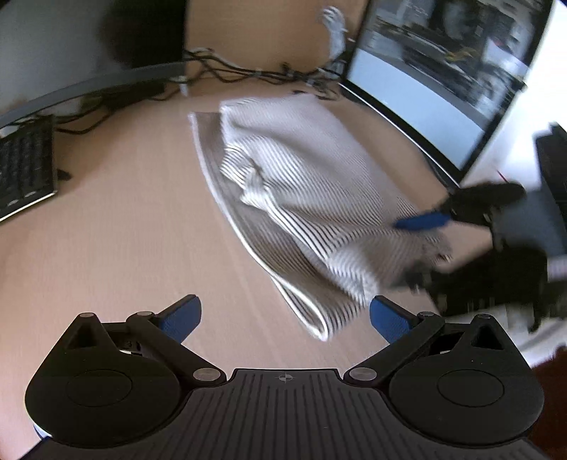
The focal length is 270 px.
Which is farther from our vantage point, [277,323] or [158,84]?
[158,84]

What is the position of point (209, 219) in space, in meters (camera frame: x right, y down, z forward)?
(-0.069, -0.014, 0.242)

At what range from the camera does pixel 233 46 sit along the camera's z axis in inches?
16.52

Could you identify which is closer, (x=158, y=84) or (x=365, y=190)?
(x=365, y=190)

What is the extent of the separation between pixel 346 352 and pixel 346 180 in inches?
6.55

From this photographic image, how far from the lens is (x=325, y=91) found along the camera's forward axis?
51.7 centimetres

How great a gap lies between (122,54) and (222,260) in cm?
25.8

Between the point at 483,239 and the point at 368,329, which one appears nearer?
the point at 368,329

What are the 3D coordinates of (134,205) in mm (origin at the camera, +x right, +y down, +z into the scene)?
(-148, -29, 234)

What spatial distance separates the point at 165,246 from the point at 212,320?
0.079 meters

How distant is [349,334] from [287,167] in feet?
0.541

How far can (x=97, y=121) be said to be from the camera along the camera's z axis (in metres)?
0.311

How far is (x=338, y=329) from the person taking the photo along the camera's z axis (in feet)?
0.636

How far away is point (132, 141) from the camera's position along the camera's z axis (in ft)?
0.973

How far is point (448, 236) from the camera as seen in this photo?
0.301m

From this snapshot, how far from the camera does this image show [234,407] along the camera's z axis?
0.049 m

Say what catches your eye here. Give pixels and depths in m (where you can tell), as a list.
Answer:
- black keyboard (24, 173)
- striped cloth (301, 198): 0.237 m
- big dark screen (435, 85): 0.338 m

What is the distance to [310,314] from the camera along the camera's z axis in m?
0.198
